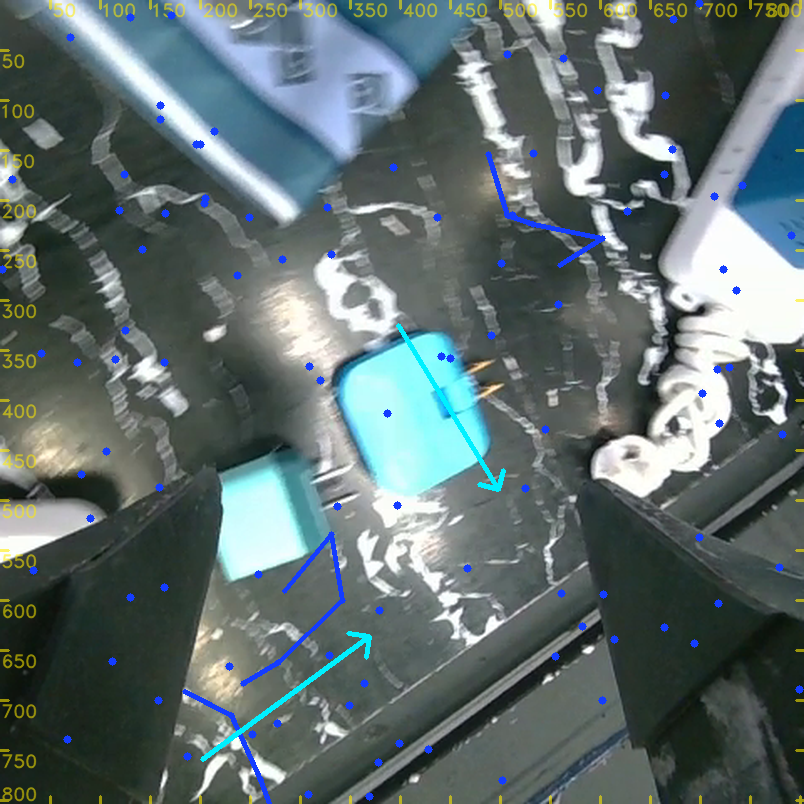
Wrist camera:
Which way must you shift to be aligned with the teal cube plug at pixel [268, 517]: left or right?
For alignment with the teal cube plug at pixel [268, 517], the direction of travel is left.
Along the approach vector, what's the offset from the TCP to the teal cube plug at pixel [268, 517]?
Moving straight along its axis, the tool tip reaches the level of the teal cube plug at pixel [268, 517] after 5.4 cm.
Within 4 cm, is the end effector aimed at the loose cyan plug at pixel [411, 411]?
no
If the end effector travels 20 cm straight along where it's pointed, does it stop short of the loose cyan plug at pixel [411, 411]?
no
